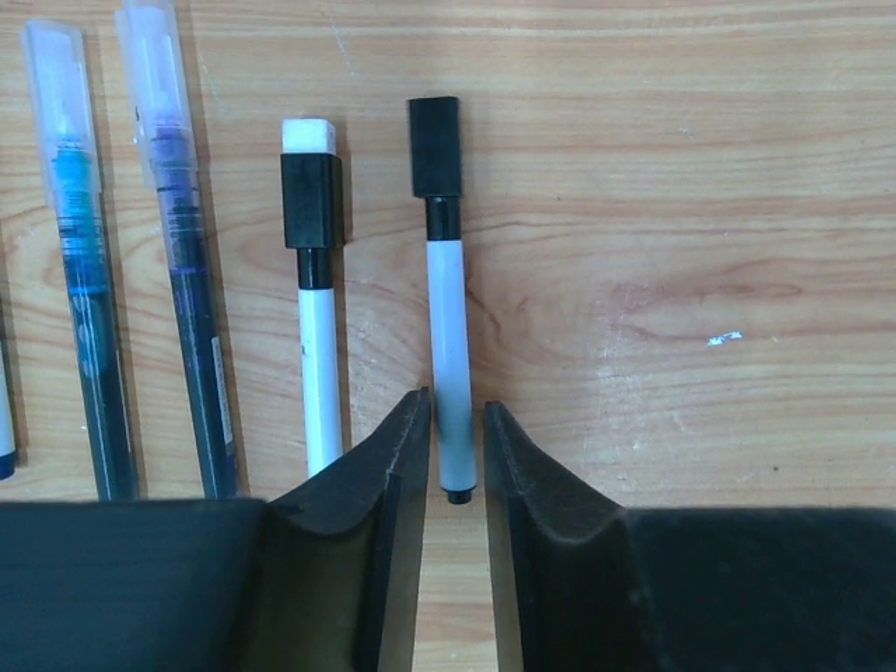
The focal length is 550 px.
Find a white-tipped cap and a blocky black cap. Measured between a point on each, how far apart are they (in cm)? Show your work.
White-tipped cap: pixel (305, 136), depth ~ 13.2 cm
Blocky black cap: pixel (434, 119), depth ~ 13.2 cm
Gap in the image plane ~ 3.2 cm
Depth gap = 13.2 - 13.2 = 0.0 cm
Total distance = sqrt(gap in the image plane**2 + depth gap**2) = sqrt(3.2**2 + 0.0**2) = 3.2 cm
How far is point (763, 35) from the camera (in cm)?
13.4
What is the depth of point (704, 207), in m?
0.141
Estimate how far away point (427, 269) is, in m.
0.146
